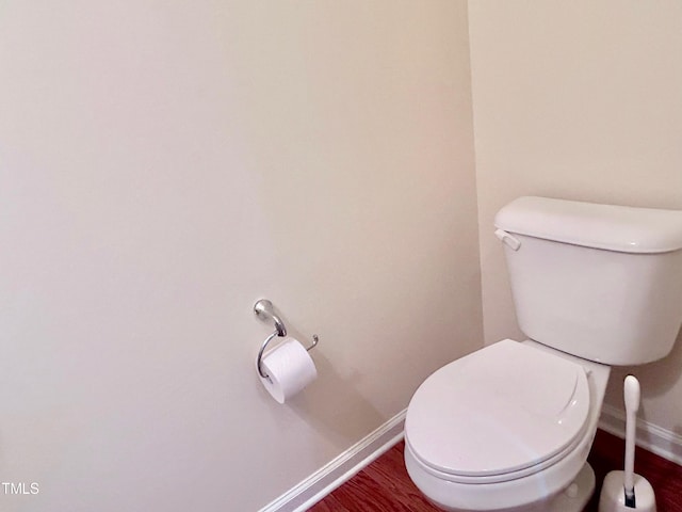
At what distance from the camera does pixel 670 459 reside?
1.47 metres

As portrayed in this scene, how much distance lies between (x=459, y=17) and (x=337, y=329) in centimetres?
94

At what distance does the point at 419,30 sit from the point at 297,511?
4.49ft

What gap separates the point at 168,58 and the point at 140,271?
0.43 m

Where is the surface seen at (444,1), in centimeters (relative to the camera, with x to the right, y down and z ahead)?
(28, -70, 144)

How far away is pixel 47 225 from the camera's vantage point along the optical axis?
0.96 m

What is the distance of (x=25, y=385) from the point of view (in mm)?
993

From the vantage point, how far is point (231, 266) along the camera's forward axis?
1212 millimetres

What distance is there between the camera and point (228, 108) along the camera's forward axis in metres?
1.13

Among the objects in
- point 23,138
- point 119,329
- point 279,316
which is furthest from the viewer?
point 279,316

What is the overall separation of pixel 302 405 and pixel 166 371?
0.41 meters

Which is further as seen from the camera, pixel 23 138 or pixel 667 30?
pixel 667 30

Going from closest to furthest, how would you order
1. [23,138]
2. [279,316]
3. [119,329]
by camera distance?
[23,138] < [119,329] < [279,316]

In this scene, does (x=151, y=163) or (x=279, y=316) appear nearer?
(x=151, y=163)

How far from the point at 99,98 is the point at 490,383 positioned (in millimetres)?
1018

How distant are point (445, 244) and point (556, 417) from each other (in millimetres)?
672

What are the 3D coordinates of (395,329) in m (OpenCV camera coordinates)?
(0.17, 0.22, 1.60)

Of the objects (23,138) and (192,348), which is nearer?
(23,138)

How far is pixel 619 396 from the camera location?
1.55m

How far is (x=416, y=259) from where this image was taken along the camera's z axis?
158 centimetres

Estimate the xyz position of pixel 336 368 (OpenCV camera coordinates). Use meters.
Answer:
(-0.01, 0.31, 1.48)

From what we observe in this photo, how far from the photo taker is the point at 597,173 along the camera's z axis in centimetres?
137

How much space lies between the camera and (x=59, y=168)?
3.14ft
